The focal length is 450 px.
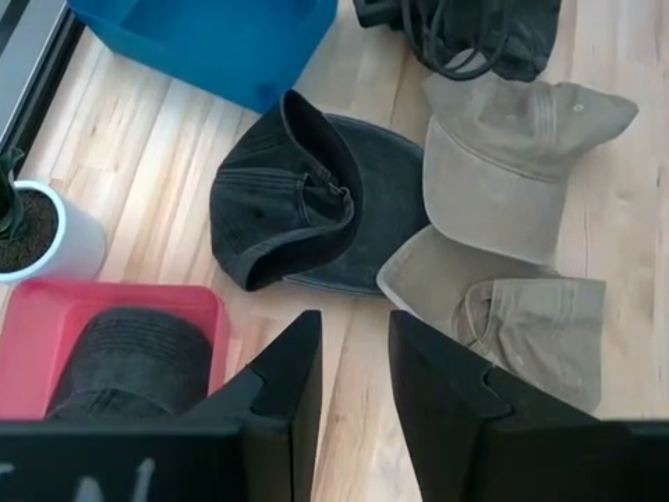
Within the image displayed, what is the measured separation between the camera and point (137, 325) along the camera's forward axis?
0.36 metres

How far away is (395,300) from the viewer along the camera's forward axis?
1.239 ft

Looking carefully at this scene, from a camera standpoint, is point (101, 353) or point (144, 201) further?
point (144, 201)

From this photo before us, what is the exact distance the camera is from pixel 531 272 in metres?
0.42

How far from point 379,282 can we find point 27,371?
32.8 centimetres

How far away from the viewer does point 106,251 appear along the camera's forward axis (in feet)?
1.50

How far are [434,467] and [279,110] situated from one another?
420 millimetres

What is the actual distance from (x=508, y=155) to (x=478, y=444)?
38.1 cm

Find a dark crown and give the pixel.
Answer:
(131,359)

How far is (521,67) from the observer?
49.5 centimetres

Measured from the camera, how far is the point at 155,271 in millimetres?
451

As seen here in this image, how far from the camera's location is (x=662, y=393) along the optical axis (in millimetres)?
414

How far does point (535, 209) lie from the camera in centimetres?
40.2

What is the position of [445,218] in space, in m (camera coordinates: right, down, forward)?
(0.098, -0.029, 0.407)

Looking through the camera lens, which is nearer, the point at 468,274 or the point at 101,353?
the point at 101,353

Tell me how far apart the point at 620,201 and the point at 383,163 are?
0.806 ft

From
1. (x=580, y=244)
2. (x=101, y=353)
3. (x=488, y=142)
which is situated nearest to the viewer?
(x=101, y=353)

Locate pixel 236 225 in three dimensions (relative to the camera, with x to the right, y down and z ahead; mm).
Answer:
(-97, -25, 443)
